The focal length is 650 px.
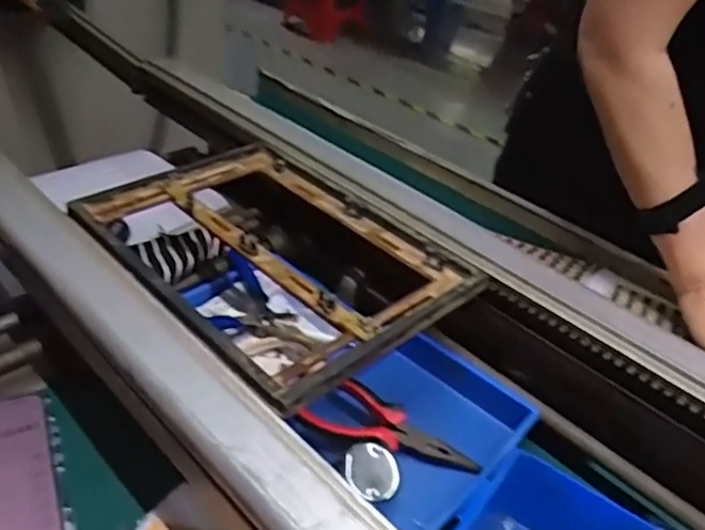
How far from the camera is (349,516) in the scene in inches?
13.34

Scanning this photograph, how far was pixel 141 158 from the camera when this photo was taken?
887 millimetres

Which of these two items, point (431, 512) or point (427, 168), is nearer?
point (431, 512)

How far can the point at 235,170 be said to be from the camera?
0.67 meters

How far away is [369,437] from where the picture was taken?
48.5cm

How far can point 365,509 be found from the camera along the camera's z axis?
13.73 inches

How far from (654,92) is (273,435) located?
400 mm

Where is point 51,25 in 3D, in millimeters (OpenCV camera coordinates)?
(-459, -366, 989)

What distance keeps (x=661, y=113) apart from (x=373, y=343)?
0.30 metres

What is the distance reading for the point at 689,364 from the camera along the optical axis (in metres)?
0.47

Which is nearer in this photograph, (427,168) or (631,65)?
(631,65)

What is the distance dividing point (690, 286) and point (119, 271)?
1.570ft

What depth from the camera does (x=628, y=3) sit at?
499 millimetres

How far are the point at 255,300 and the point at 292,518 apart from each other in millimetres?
281

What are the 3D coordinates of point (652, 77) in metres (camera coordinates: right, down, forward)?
(0.240, -0.150, 0.518)

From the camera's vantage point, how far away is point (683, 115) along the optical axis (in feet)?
1.72

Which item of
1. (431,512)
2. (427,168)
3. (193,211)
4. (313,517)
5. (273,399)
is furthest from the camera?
(427,168)

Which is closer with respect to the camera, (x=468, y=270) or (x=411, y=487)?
(x=411, y=487)

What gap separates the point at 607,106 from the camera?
547 mm

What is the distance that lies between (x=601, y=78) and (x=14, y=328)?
0.54 m

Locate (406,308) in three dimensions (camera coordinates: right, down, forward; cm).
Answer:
(4.2, 3.4, 50.7)

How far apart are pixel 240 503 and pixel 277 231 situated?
372 millimetres

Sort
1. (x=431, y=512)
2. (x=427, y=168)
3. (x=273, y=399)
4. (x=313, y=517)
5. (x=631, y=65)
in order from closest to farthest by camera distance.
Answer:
1. (x=313, y=517)
2. (x=273, y=399)
3. (x=431, y=512)
4. (x=631, y=65)
5. (x=427, y=168)
